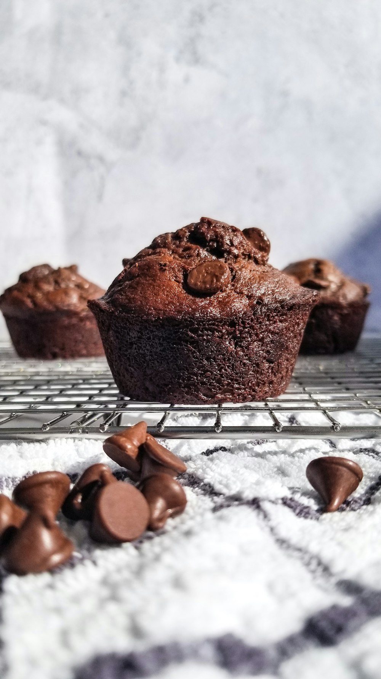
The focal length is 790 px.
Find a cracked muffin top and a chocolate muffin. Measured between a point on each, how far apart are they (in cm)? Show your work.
Cracked muffin top: pixel (202, 274), depth: about 25.6 cm
Chocolate muffin: pixel (202, 319), depth: about 25.3 cm
Offset across the image: about 1.5 cm
Depth offset = 25.6 - 25.3 = 0.3 cm
Distance = sqrt(offset across the image^2 + depth offset^2) = sqrt(1.5^2 + 0.3^2) = 1.5 cm
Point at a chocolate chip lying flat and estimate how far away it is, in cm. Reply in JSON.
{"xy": [119, 514], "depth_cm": 17.6}
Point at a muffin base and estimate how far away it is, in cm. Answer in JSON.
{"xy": [202, 355], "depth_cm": 25.9}
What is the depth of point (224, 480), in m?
0.200
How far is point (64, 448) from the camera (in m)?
0.216
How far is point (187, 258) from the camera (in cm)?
26.3
